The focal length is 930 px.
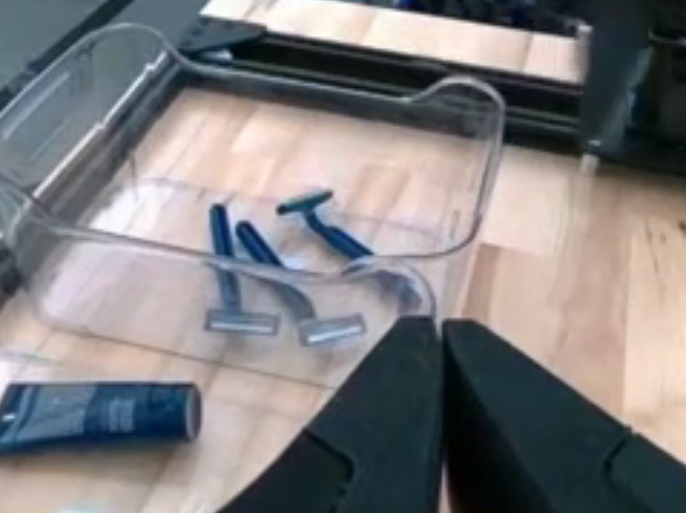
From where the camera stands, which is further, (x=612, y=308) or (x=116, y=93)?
(x=116, y=93)

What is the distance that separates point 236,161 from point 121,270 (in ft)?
0.517

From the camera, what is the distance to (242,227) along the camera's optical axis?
1.878ft

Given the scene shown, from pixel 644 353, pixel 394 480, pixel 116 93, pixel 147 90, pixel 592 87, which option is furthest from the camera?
pixel 147 90

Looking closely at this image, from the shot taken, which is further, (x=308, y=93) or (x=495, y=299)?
(x=308, y=93)

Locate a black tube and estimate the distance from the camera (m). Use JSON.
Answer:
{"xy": [93, 419], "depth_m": 0.438}

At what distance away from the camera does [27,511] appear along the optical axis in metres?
0.424

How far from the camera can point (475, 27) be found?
2.605ft

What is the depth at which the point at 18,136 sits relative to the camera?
19.74 inches

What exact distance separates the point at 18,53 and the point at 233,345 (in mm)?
2135

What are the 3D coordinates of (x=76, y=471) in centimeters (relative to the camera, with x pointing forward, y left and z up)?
(44.1, 12.4, -10.0)

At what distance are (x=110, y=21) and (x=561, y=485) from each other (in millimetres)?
2656

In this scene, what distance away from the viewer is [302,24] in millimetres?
784

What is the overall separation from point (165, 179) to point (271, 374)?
0.190 metres

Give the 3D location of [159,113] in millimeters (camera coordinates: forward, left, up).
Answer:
(677, 134, 105)

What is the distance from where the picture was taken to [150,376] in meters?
0.489

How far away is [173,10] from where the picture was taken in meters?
2.615

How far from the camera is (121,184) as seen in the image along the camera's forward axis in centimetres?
61.5
